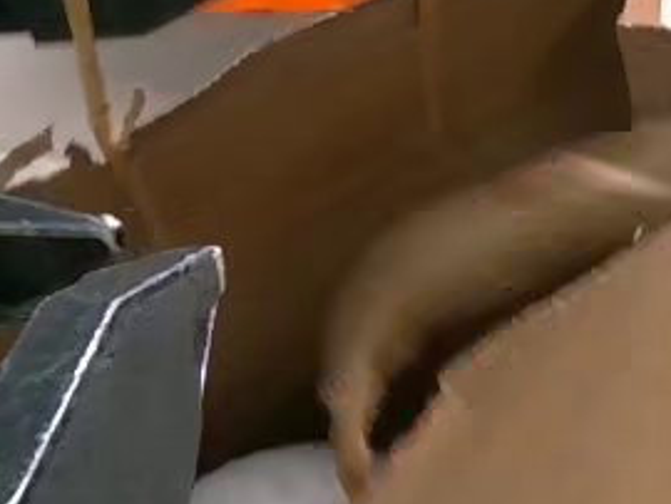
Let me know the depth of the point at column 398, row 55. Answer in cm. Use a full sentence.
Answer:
The camera sees the point at column 398, row 55 at a depth of 23.4 cm.
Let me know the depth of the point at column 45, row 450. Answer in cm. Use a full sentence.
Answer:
The camera sees the point at column 45, row 450 at a depth of 6.7 cm.
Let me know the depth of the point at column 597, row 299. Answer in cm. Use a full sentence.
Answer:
The camera sees the point at column 597, row 299 at a depth of 15.7 cm.
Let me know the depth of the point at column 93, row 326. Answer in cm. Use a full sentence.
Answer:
The camera sees the point at column 93, row 326 at a depth of 7.9 cm.
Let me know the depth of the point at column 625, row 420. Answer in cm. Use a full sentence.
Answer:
The camera sees the point at column 625, row 420 at a depth of 18.2 cm.
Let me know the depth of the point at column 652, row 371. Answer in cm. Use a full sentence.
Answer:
The camera sees the point at column 652, row 371 at a depth of 17.8 cm.
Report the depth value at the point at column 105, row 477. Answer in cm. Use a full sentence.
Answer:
The point at column 105, row 477 appears at a camera distance of 7.3 cm.
